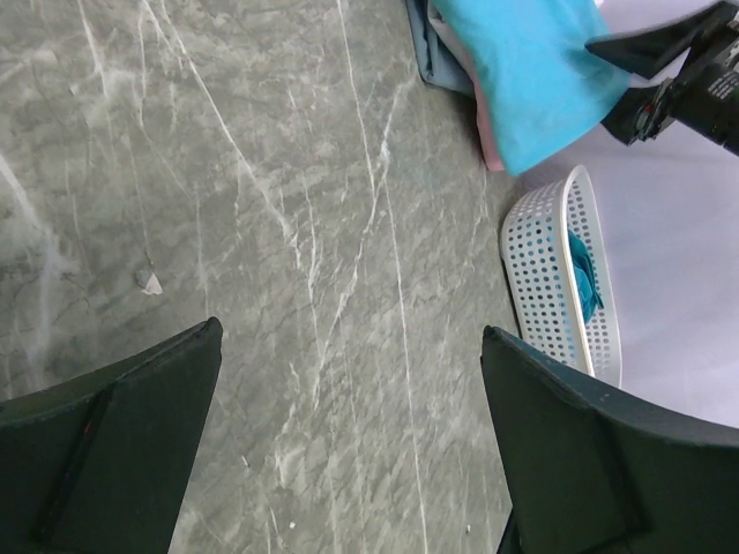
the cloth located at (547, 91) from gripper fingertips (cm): 42
